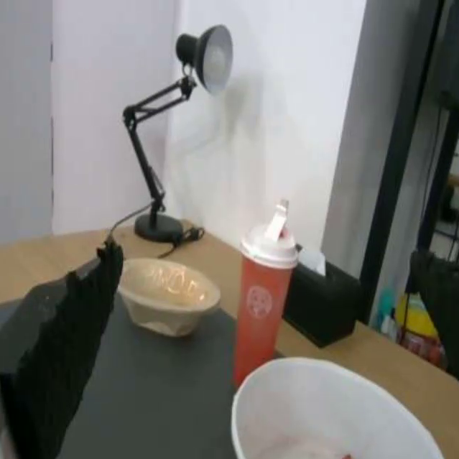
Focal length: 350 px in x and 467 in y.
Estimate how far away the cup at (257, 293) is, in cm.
51.7
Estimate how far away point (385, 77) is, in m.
0.909
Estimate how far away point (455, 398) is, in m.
0.648
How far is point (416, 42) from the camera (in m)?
0.809
